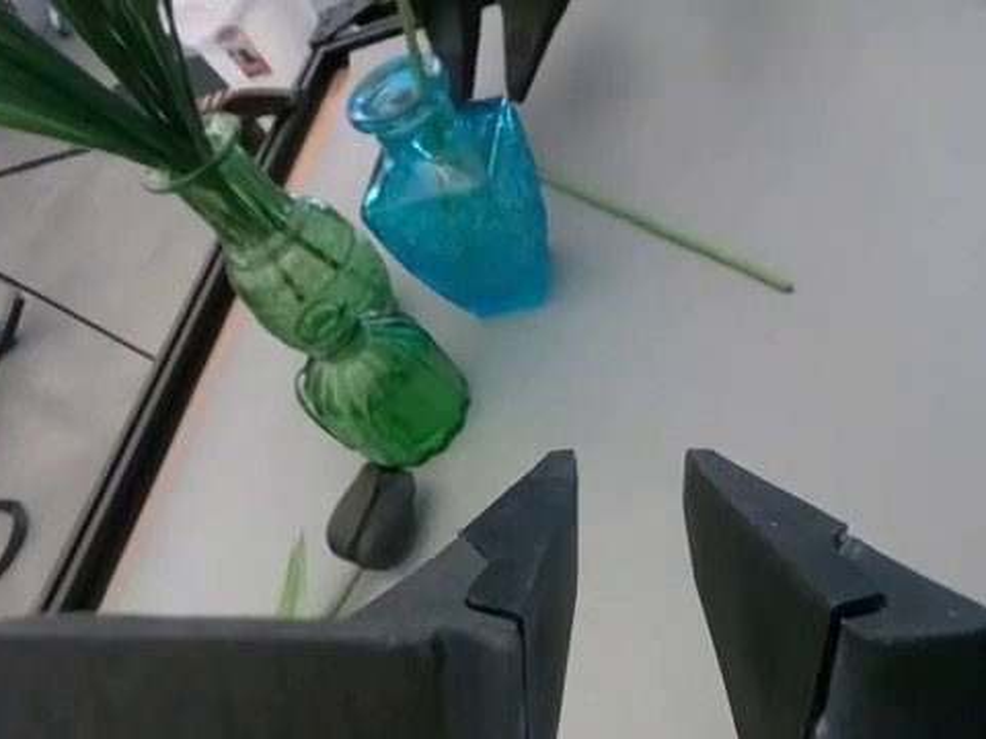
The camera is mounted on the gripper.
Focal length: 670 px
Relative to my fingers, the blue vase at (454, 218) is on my left.
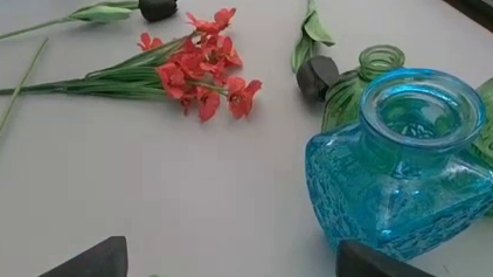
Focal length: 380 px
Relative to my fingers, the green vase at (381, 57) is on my right.
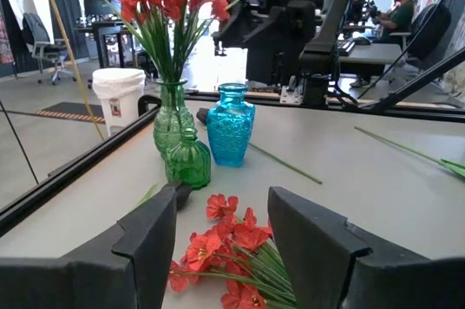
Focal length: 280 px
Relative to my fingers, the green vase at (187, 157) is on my left.
